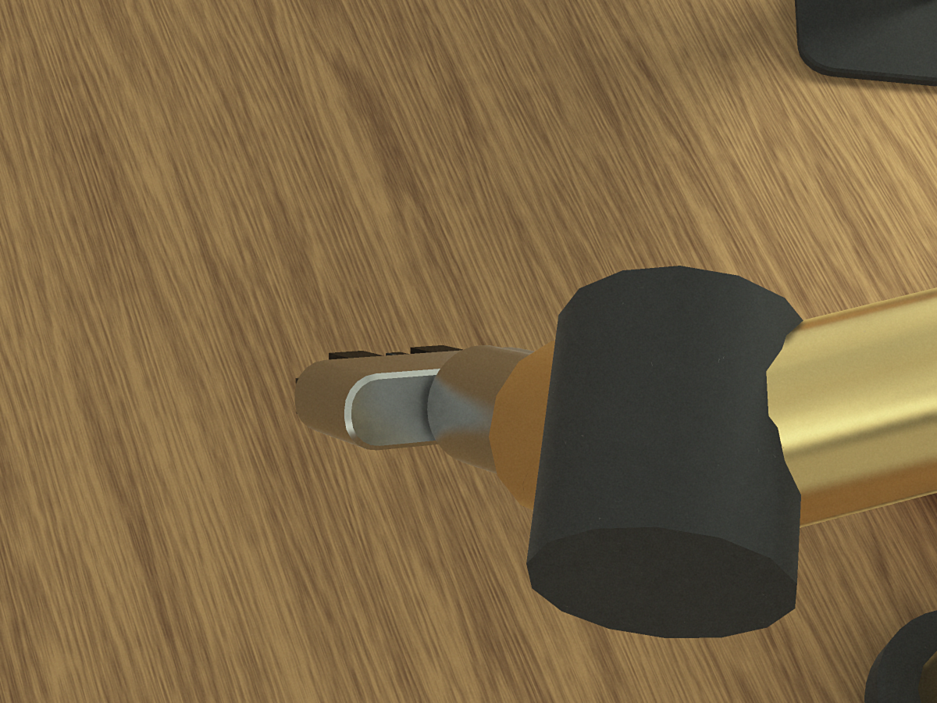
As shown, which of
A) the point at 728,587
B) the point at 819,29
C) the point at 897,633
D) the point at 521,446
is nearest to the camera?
the point at 728,587

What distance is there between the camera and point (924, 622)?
43.76 inches

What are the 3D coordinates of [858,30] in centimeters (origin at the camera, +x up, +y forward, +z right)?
(24.9, 138.1, 30.3)

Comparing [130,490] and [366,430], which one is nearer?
[366,430]

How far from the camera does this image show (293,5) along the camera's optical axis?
1.355 metres

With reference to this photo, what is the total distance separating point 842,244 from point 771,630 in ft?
1.012

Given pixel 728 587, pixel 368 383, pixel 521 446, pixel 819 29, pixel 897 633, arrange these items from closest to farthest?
pixel 728 587 → pixel 521 446 → pixel 368 383 → pixel 897 633 → pixel 819 29

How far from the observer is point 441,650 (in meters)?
1.111

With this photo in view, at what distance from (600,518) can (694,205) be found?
0.763m

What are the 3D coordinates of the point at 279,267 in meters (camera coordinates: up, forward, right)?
(0.058, 1.239, -0.132)

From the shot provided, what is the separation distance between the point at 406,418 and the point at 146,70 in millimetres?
664

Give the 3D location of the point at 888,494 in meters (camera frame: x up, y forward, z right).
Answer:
(-0.049, 0.602, 0.142)

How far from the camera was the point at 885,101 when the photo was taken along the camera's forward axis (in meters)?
1.361

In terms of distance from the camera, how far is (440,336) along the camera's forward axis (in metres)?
1.223

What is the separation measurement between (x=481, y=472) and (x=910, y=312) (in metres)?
0.594

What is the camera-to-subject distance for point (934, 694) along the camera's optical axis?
1.063 m

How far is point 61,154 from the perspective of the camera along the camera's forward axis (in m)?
1.269

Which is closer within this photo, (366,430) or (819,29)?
(366,430)

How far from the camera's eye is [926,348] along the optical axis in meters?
0.593

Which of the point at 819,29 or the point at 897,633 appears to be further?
the point at 819,29

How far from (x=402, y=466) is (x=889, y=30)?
0.537 metres

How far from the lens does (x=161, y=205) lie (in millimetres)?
1255
